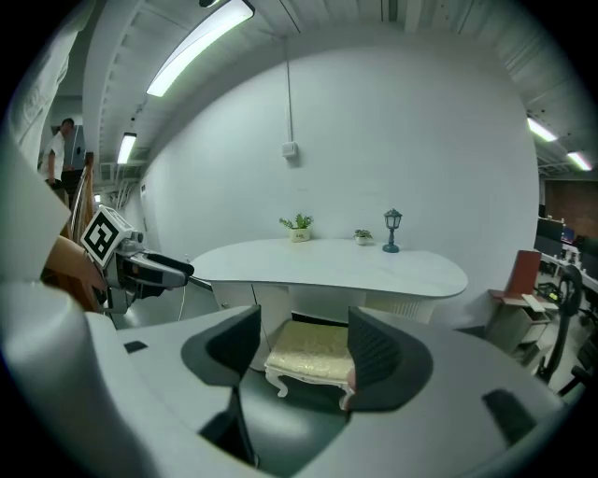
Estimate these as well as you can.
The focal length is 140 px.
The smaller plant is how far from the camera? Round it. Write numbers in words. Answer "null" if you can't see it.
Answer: seventy centimetres
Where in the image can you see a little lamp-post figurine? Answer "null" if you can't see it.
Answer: (391, 247)
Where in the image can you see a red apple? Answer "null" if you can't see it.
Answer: null
